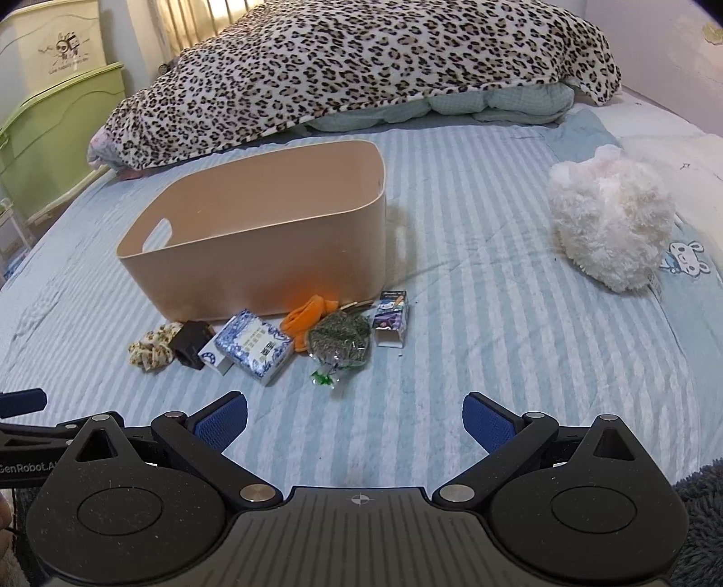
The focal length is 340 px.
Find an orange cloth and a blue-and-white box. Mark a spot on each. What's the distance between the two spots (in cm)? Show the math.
Orange cloth: at (302, 319), depth ≈ 29.6 cm
Blue-and-white box: at (249, 341), depth ≈ 29.3 cm
Difference in the image plane ≈ 5.3 cm
Depth difference = 29.6 − 29.3 = 0.3 cm
Straight-line distance = √(difference in the image plane² + depth difference²) = √(5.3² + 0.3²) = 5.3 cm
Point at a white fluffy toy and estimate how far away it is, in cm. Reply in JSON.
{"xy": [613, 208], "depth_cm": 26.2}
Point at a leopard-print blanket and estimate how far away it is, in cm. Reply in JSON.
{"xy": [294, 62], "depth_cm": 59.0}
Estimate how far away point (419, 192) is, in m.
0.48
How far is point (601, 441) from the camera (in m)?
0.07
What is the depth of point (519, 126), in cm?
64.5
